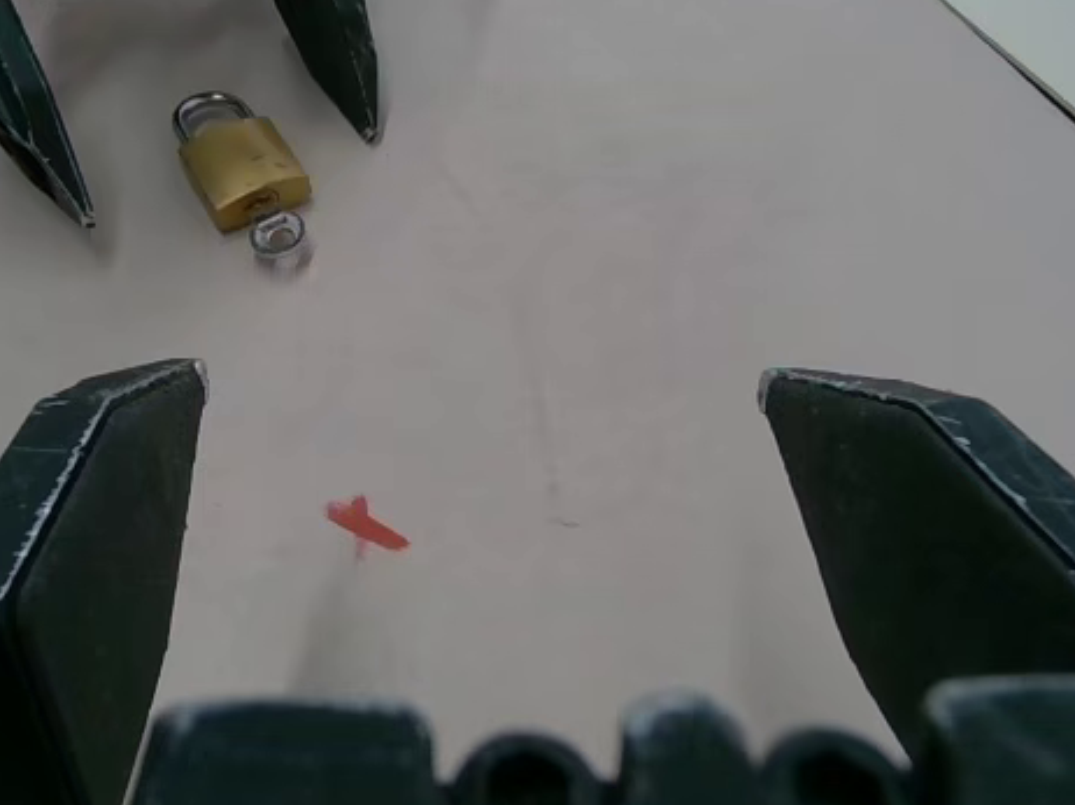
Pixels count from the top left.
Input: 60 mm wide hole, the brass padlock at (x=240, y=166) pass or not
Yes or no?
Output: Yes
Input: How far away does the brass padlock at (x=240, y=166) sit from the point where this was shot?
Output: About 8.3 in.
